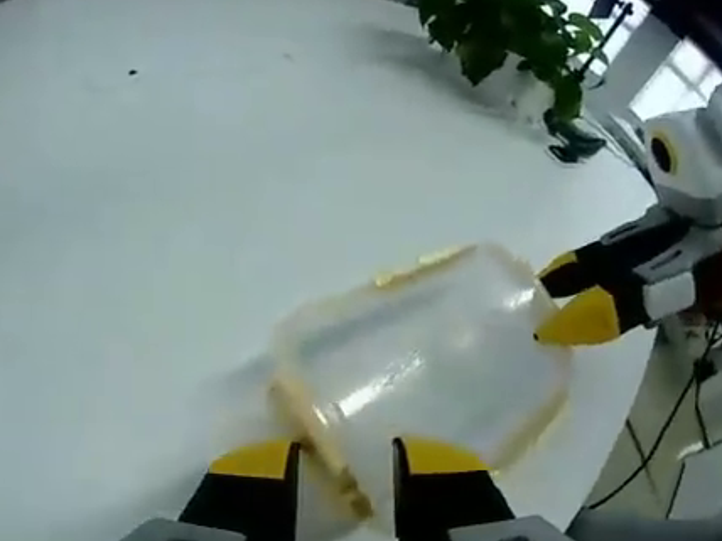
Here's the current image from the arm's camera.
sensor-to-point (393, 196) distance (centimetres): 32.6
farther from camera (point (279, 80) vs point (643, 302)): point (279, 80)
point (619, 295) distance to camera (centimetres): 15.6
